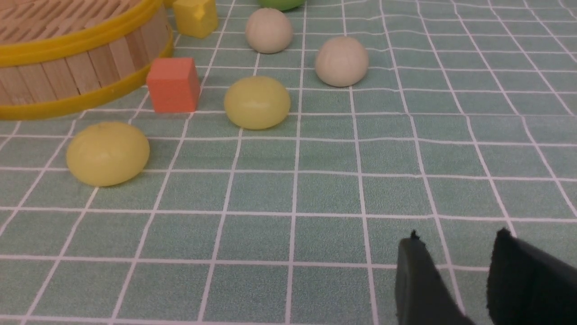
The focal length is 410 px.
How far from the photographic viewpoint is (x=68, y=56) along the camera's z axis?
0.339 metres

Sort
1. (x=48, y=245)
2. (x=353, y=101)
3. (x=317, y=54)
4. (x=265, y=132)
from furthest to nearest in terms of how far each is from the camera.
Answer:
(x=317, y=54) → (x=353, y=101) → (x=265, y=132) → (x=48, y=245)

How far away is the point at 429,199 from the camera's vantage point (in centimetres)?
28.8

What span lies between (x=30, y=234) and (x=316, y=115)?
232 millimetres

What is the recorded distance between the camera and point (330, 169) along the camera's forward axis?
31.2 cm

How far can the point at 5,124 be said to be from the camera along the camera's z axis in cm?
35.9

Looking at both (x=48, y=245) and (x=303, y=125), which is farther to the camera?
(x=303, y=125)

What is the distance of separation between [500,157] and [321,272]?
6.83 inches

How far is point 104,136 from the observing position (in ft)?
0.940

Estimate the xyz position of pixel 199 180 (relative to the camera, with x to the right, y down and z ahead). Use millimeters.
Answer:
(-73, 8, 305)

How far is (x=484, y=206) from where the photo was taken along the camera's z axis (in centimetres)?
28.3

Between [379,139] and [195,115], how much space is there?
0.533 feet

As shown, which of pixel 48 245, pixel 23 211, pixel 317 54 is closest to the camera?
pixel 48 245

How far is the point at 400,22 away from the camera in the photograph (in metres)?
0.489

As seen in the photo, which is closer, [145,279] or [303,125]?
[145,279]

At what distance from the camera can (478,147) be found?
0.327 m

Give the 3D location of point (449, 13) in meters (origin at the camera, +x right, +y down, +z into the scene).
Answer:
(0.186, -0.191, 0.503)

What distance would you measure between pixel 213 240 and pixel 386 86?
0.227m

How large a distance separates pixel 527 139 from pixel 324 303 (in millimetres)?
221

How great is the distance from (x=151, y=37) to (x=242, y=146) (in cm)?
15.9

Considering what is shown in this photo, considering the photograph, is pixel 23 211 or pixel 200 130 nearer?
pixel 23 211

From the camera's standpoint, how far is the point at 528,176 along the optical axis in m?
0.302

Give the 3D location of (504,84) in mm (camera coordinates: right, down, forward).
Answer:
(198, -81, 392)
